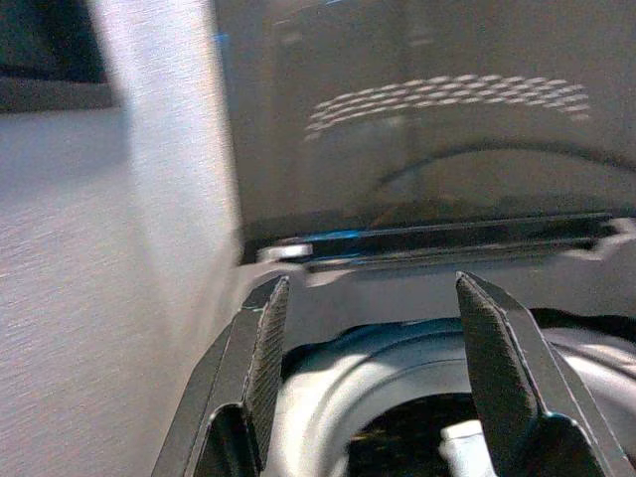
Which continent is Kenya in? Kenya is in Africa.
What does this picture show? Two gripper fingers point towards what looks like an open front-loading machine, with a round pale rim around a dark opening and a dark glossy panel above it.
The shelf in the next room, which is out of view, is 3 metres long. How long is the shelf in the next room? 3 metres
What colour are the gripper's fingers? Dark grey or black
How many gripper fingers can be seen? There are two gripper fingers in view.
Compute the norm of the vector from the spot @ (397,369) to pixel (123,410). 12.9 inches
